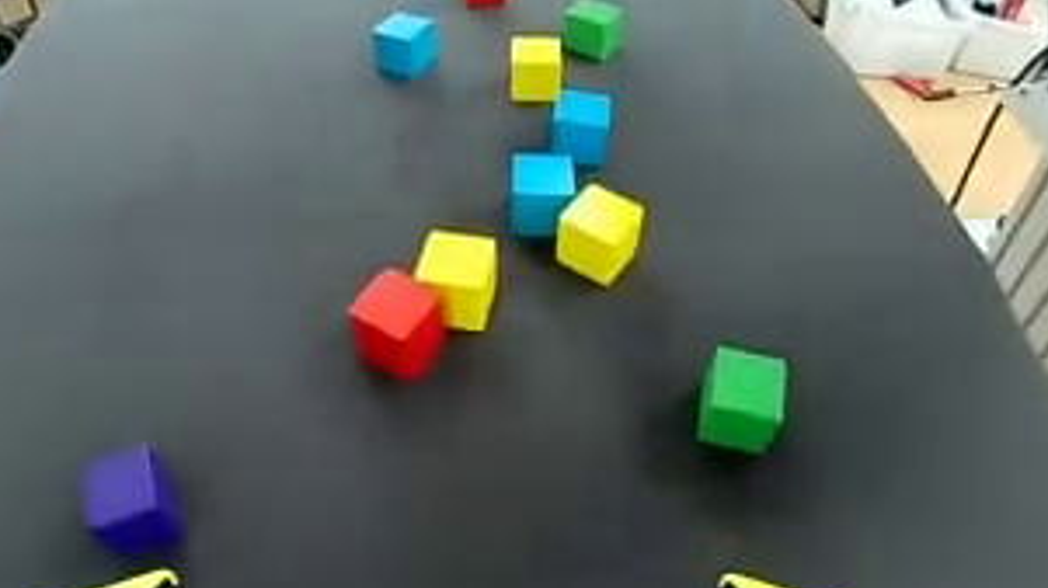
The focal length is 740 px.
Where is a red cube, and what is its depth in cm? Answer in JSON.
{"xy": [398, 311], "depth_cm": 30.7}
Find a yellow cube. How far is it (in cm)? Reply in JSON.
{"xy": [461, 259], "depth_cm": 32.3}
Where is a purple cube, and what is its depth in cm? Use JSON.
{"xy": [127, 485], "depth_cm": 26.0}
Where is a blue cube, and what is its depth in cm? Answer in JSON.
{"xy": [537, 172], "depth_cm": 35.5}
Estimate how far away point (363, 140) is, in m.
0.428
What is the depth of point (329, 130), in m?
0.437
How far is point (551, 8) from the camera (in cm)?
51.9
